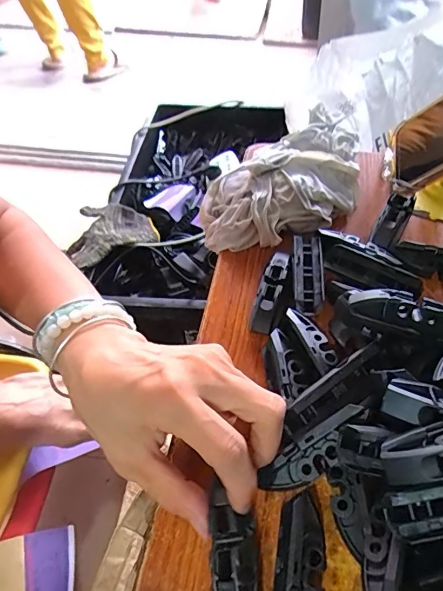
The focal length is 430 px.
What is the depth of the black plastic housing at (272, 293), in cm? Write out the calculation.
Edges: (285, 252), (261, 334)
True size ≈ 6.1 cm
Size in pixels = √((285 - 261)² + (334 - 252)²) = 85 px
Depth = focal length · true size / size in pixels = 430 · 6.1 / 85 = 30.9 cm
